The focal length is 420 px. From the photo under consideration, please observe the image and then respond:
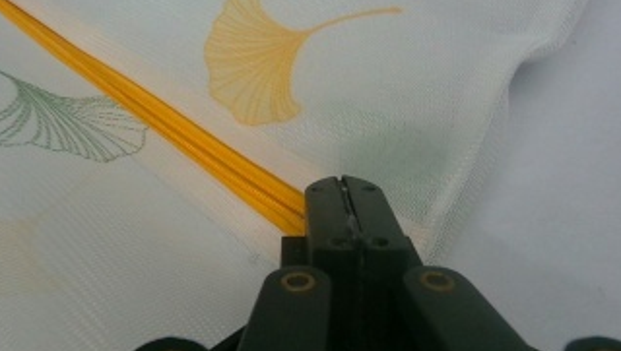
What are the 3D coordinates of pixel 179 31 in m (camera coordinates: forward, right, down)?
(0.143, -0.044, -0.048)

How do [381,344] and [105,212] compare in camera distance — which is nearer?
[381,344]

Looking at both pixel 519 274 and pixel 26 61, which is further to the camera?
pixel 26 61

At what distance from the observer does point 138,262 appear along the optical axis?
4.05 inches

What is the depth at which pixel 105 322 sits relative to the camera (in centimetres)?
9.7

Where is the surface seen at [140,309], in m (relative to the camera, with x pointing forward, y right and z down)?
(0.098, -0.040, 0.032)

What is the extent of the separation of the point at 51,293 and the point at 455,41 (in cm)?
12.2

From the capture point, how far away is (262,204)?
0.337ft

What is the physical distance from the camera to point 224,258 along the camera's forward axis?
0.328 ft

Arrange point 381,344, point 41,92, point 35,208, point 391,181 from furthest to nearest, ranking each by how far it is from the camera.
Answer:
1. point 41,92
2. point 35,208
3. point 391,181
4. point 381,344

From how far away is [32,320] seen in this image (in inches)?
3.98

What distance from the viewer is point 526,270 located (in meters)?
0.100

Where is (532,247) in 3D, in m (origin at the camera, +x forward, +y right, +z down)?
(0.102, 0.054, 0.017)

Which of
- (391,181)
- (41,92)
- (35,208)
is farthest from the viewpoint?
(41,92)

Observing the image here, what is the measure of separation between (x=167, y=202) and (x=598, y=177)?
0.361ft

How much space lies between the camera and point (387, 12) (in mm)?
123

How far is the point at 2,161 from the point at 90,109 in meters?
0.032

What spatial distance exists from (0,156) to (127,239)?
0.062m

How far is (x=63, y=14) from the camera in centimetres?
16.2

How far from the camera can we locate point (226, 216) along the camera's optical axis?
10.4 centimetres

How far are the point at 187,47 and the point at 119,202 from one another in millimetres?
56

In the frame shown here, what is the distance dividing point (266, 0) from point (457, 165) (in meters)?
0.085
